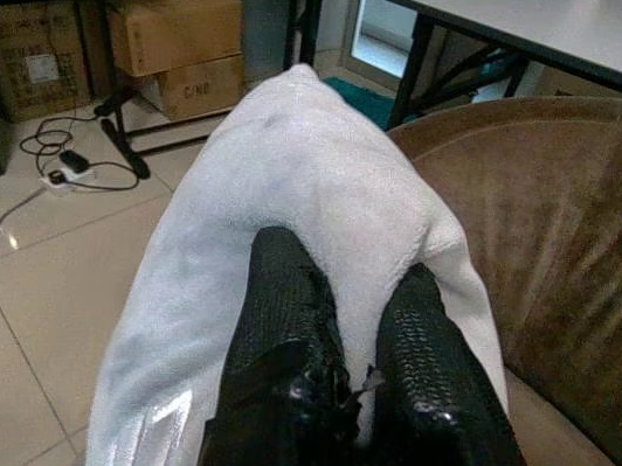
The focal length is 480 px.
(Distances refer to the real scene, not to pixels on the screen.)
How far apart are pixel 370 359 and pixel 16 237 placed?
1.430 metres

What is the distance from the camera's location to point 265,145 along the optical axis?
10.5 cm

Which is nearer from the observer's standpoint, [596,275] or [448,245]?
[448,245]

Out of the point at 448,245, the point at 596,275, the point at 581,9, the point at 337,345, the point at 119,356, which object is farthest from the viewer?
the point at 581,9

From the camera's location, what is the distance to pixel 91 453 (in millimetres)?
107

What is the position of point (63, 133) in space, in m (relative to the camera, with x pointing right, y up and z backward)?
(-0.873, 0.350, -1.639)

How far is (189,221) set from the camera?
0.115m

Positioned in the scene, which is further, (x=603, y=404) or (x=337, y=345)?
(x=603, y=404)

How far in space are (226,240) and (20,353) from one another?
3.664 feet

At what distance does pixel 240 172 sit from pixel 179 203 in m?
0.025

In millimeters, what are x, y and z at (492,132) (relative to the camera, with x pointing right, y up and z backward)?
(224, 124, -582)

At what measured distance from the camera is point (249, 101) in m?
0.142

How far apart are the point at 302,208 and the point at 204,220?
0.036 metres

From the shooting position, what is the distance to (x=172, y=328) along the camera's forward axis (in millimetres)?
108

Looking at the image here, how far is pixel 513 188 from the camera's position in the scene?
57.7 centimetres

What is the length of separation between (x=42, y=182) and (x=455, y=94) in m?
1.219

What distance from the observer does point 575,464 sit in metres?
0.575

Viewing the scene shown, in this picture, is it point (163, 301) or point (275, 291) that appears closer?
point (275, 291)

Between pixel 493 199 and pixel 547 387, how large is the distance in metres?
0.262

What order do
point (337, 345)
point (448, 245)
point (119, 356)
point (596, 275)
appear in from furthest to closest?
point (596, 275), point (119, 356), point (448, 245), point (337, 345)

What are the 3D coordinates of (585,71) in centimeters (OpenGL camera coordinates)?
(39.2, 23.1, -67.4)

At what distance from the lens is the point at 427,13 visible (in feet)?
2.661

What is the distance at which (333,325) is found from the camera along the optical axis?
0.065 metres
